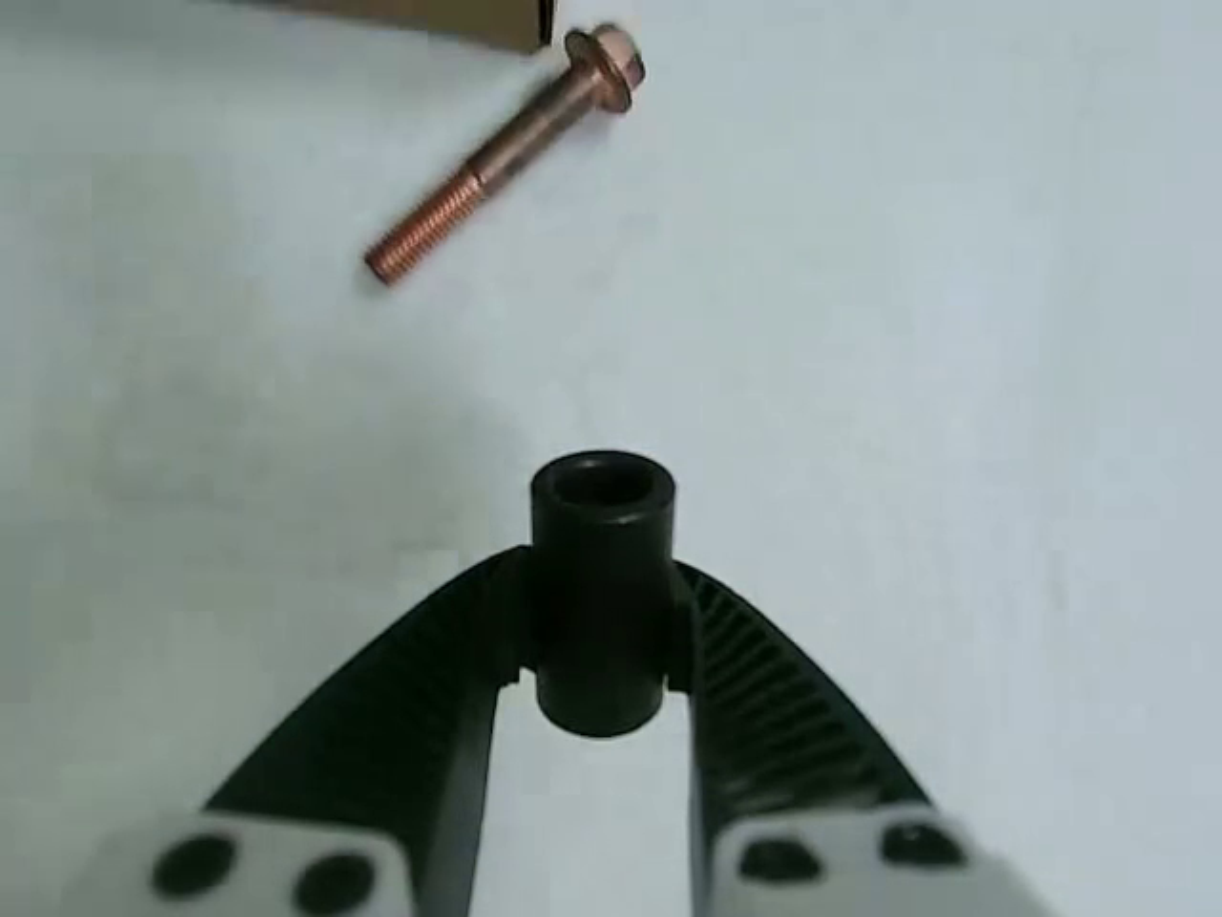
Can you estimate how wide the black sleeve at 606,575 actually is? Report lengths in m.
Roughly 0.022 m
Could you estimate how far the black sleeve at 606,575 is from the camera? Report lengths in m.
Roughly 0.116 m
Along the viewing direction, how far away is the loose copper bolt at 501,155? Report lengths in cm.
Roughly 18.9 cm
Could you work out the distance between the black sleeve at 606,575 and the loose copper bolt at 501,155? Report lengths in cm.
Roughly 11.3 cm
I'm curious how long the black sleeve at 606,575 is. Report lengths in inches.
Roughly 1.7 in
